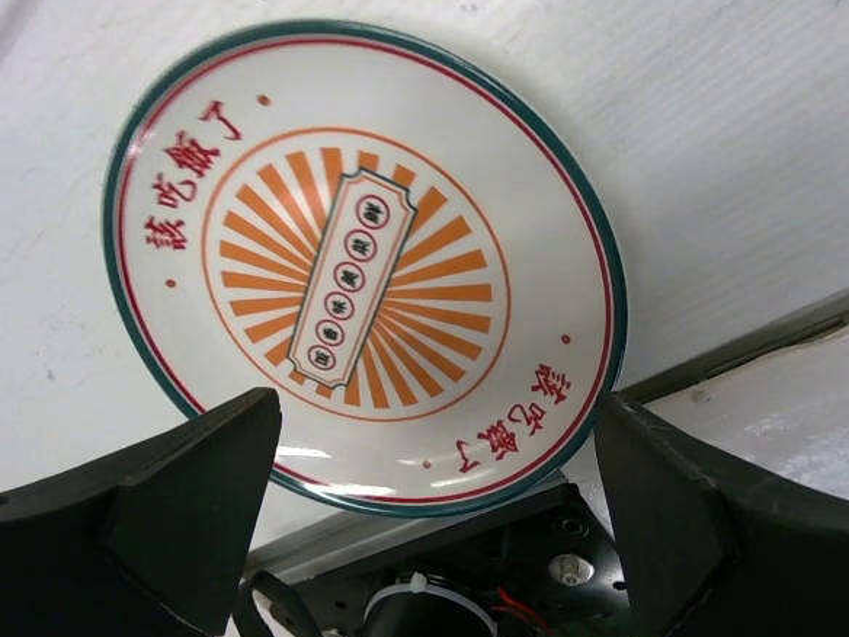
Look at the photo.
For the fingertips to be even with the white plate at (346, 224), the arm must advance seven centimetres.
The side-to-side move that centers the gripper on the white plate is three centimetres left.
